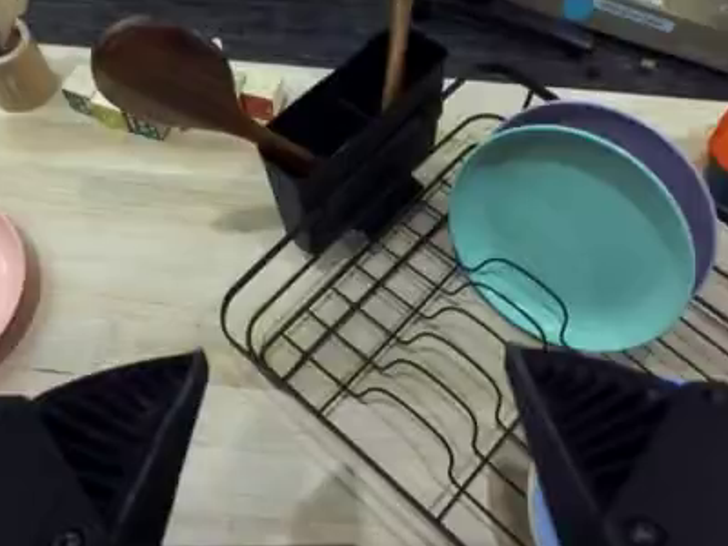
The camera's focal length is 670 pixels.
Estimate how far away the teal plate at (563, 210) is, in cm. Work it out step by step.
Real span ≈ 17.3 cm
Edges: (455, 181), (688, 297)
Span in the image = √((688 − 455)² + (297 − 181)²) = 260 px
Distance = focal length × real span ÷ span in the image = 670 × 17.3 ÷ 260 = 44.6 cm
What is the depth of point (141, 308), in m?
0.525
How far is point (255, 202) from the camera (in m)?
0.566
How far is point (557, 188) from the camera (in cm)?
45.0
